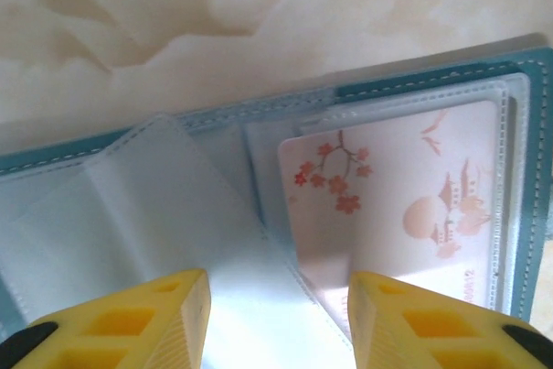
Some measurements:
left/right shift for the pale card seen at (400,199) ... 0.033 metres right.
end effector to the pale card seen at (400,199) axial ... 0.012 metres.
Tool tip up/down in camera frame to the pale card seen at (400,199) ... Up.
